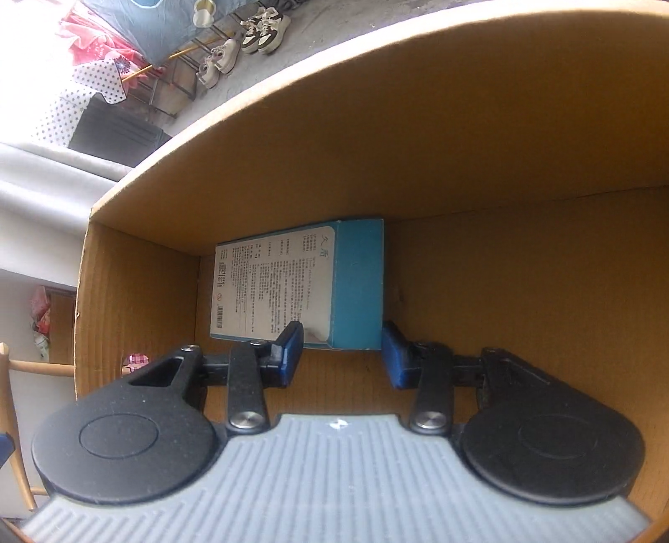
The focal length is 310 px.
How much farther than the spot at pixel x=248, y=275 is the spot at pixel x=332, y=32 from the camera?
Depth difference is 0.837m.
Report the depth value at the spot at pixel x=484, y=442.
That's 0.048m.
The spot at pixel x=332, y=32 to the spot at pixel x=248, y=275, how far?
My estimate is 1.221m.
How far away does the spot at pixel x=102, y=270 sit from the point where this was shot?
Roughly 0.158m from the viewpoint.
What's the range from the camera to the spot at pixel x=577, y=289?
Around 0.110m.
